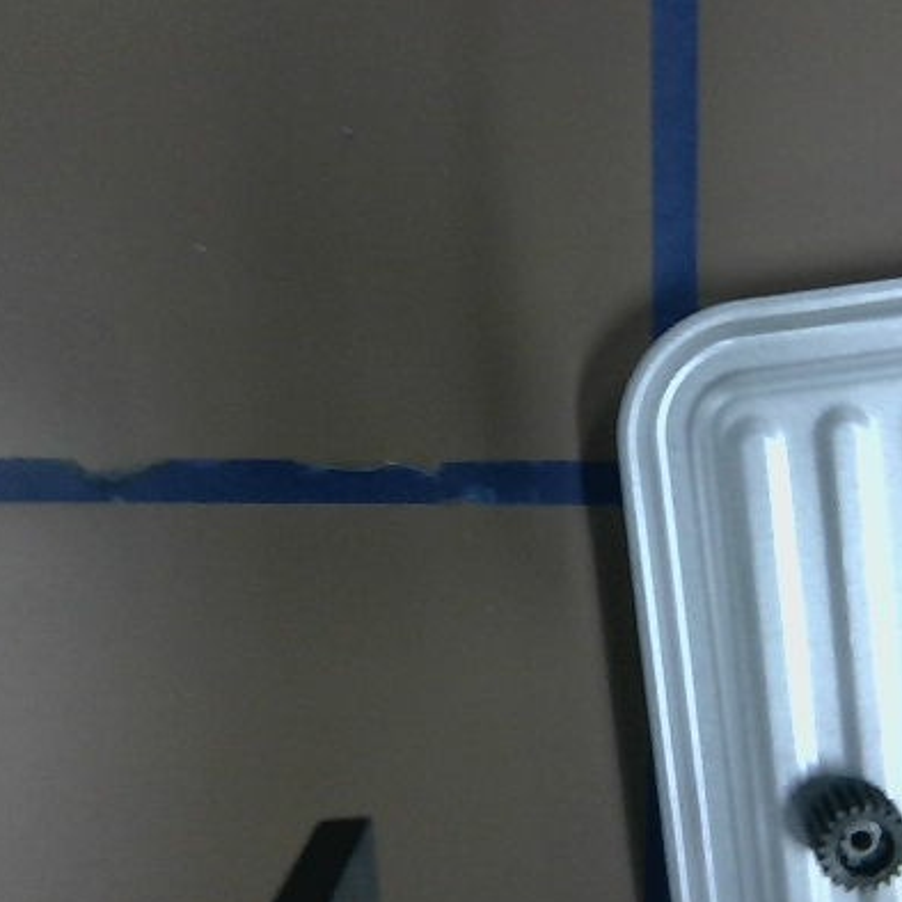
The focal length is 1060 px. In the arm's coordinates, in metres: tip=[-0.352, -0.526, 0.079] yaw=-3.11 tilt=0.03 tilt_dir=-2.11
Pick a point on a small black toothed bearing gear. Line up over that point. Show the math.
Small black toothed bearing gear: pixel (855, 827)
Going straight down, the gripper lands at: (663, 689)
Error right in the picture ≈ 0.043 m
Error up in the picture ≈ -0.032 m
Picture right, in the arm's axes = (cos(yaw), sin(yaw)) = (cos(-3.11), sin(-3.11)) = (-1.000, -0.032)
Picture up, in the arm's axes = (-sin(yaw), cos(yaw)) = (0.032, -1.000)
Move = error right * picture right + error up * picture up = 0.043 * (-1.000, -0.032) + (-0.032) * (0.032, -1.000) = (-0.044, 0.031) m
Target = tip + move = (-0.352, -0.526) + (-0.044, 0.031) = (-0.396, -0.495) m
Distance to move = sqrt((-0.044)^2 + 0.031^2) = 0.054 m
Lined up already (within 0.02 m)? 0.054 >= 0.02, so no
